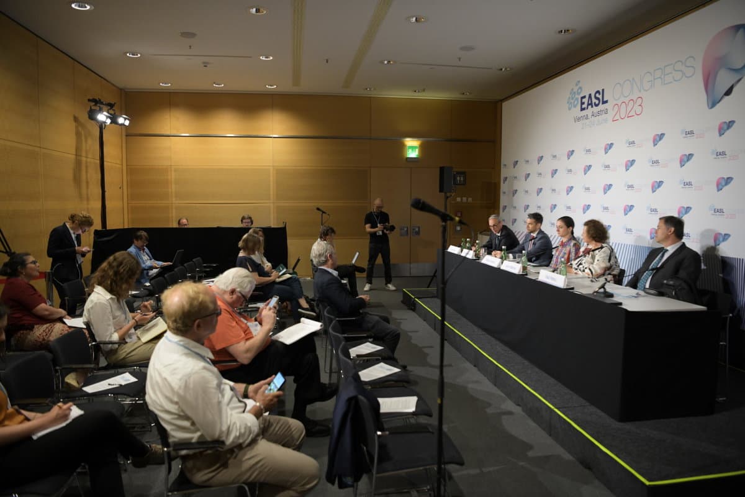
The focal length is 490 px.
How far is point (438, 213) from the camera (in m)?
2.197
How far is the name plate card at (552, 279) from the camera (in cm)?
388.9
